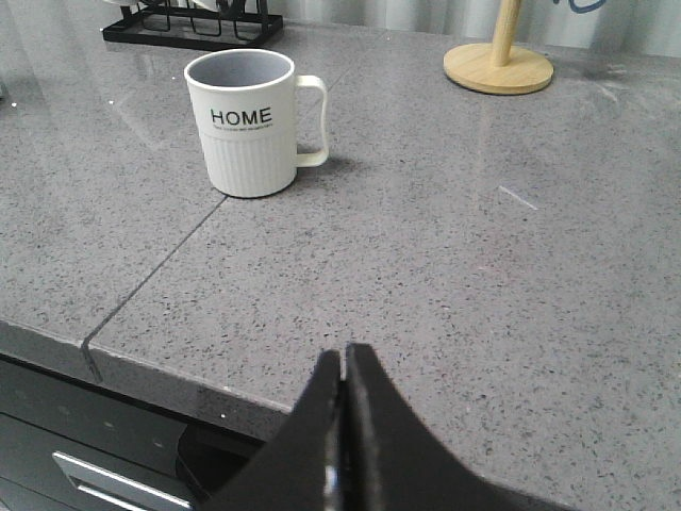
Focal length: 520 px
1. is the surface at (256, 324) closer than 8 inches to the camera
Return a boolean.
False
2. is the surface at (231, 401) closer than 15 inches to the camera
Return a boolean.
True
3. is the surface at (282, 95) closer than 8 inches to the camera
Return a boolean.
False
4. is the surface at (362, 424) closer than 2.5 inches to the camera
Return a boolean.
False
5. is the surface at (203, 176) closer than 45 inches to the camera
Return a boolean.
True
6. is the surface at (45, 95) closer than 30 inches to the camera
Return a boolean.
True
